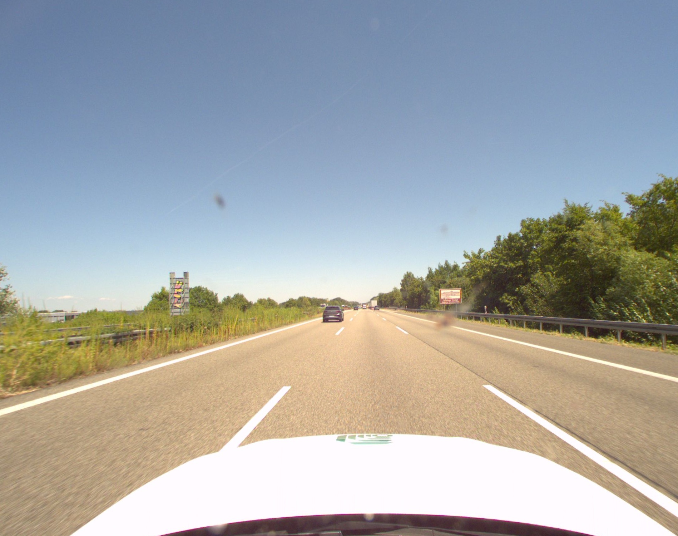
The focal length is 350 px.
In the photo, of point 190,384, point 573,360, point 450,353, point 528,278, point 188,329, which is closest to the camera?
point 190,384

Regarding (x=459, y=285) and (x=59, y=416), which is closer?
(x=59, y=416)

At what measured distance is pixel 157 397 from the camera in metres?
5.96

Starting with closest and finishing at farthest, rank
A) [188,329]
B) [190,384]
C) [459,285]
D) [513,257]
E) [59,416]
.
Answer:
1. [59,416]
2. [190,384]
3. [188,329]
4. [513,257]
5. [459,285]

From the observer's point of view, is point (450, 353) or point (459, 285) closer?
point (450, 353)

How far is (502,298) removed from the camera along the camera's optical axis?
3058 centimetres

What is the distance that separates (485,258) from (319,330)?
1018 inches

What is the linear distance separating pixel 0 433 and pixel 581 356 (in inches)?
471

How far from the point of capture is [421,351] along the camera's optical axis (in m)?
10.9

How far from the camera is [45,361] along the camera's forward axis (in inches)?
297

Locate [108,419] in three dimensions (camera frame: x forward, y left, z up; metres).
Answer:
(4.76, 3.14, -2.06)

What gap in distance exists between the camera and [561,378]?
6395mm

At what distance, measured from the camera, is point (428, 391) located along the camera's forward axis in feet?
18.9

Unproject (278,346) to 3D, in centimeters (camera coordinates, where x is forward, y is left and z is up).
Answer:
(1322, 228, -299)

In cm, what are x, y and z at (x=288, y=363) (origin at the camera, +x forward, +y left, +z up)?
(903, 130, -252)

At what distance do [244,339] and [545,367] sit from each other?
41.1ft

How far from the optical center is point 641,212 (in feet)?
60.1

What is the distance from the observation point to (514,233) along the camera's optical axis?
31097mm

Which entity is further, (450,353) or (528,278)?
(528,278)

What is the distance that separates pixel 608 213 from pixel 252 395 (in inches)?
813

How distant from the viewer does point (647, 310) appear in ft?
48.6

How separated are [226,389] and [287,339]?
946 cm

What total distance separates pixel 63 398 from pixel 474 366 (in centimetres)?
818
